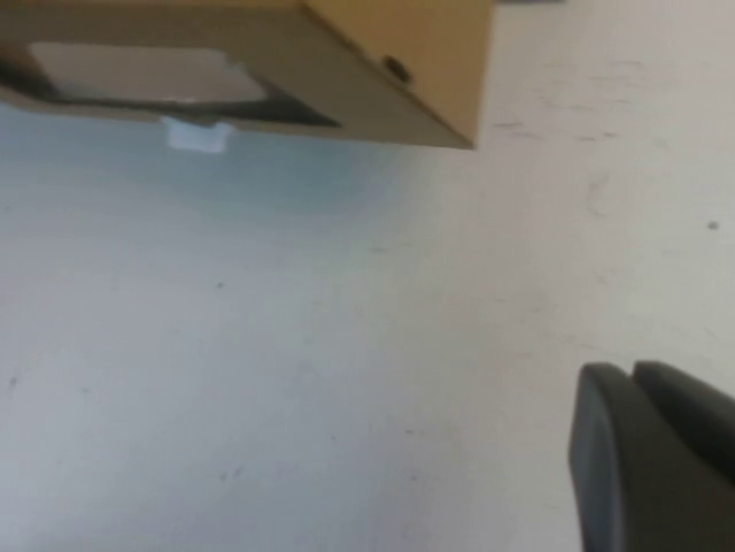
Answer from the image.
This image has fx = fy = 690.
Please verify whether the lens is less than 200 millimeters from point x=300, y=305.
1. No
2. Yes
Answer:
1.
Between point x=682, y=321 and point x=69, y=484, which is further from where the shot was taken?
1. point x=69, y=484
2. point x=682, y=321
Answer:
1.
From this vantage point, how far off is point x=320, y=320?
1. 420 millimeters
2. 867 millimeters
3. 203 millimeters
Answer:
1.
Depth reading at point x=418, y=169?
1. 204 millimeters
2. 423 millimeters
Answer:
2.
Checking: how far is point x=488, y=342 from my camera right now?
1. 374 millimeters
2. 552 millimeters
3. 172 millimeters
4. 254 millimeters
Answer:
1.
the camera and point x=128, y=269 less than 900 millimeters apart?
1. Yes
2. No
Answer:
1.
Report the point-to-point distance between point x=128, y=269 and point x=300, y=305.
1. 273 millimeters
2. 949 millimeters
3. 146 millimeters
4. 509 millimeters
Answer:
3.
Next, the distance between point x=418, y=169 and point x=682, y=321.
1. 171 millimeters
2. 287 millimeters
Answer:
1.
